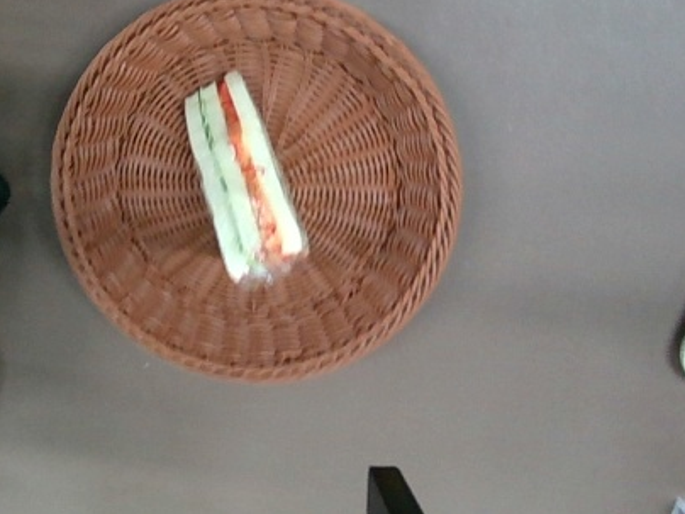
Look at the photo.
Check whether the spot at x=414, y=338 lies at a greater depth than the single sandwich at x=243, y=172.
yep
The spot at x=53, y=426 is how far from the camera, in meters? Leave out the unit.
0.573
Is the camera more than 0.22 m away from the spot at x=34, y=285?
yep
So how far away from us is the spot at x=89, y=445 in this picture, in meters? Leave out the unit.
0.582
